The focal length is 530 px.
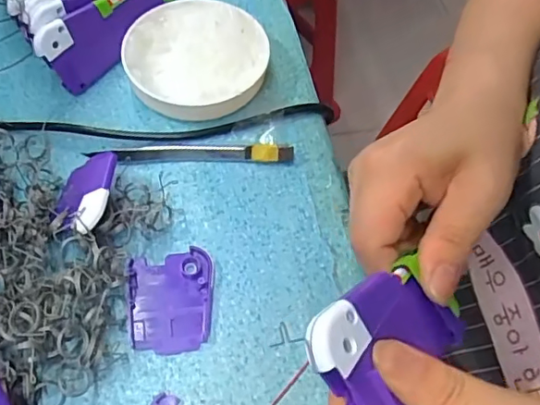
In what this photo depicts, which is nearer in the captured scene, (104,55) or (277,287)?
(277,287)

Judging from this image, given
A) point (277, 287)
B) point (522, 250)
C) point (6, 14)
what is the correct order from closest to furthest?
point (522, 250)
point (277, 287)
point (6, 14)

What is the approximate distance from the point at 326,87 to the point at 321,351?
1046 millimetres

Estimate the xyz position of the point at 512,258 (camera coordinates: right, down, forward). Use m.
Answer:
(0.132, 0.030, 0.313)

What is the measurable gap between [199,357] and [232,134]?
0.156 meters

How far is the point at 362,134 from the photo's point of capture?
1254 mm

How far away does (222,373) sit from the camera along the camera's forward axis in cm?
30.8

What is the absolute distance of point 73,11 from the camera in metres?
0.367

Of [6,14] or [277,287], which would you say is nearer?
[277,287]

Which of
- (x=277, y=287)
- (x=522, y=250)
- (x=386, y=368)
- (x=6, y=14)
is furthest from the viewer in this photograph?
(x=6, y=14)

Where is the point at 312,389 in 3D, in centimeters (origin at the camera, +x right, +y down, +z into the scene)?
(2.3, 10.5, 30.8)

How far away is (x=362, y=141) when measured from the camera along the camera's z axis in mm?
1244

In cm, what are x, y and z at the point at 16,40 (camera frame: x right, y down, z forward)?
(-19.0, -12.2, 37.5)

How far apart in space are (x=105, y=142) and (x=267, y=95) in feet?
0.409

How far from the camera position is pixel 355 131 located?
127.4 centimetres

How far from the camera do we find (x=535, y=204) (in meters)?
0.271

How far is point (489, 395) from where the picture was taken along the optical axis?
0.204 meters

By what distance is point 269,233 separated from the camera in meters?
0.352

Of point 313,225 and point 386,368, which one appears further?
point 313,225

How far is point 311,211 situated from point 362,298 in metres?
0.139

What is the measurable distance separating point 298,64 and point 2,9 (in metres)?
0.230

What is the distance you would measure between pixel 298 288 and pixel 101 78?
0.710ft

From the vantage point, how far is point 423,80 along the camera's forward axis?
0.939 metres
